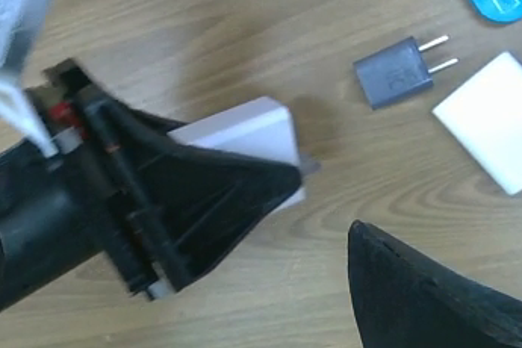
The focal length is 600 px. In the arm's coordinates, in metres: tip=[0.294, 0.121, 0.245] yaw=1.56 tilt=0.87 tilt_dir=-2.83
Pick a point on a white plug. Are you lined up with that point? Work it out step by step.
White plug: at (504, 118)
Spot straight below the gripper: (294, 185)
Error right in the picture ≈ 0.096 m
Error up in the picture ≈ 0.031 m
Picture right, in the arm's axes = (cos(yaw), sin(yaw)) = (cos(1.56), sin(1.56)) = (0.011, 1.000)
Picture up, in the arm's axes = (-sin(yaw), cos(yaw)) = (-1.000, 0.011)
Move = error right × picture right + error up × picture up = 0.096 × (0.011, 1.000) + 0.031 × (-1.000, 0.011) = (-0.030, 0.096) m
New position = tip + move = (0.294, 0.121) + (-0.030, 0.096) = (0.264, 0.217) m
Distance to move = √((-0.030)² + 0.096²) = 0.101 m
Lined up (within 0.02 m)? 0.101 ≥ 0.02, so no
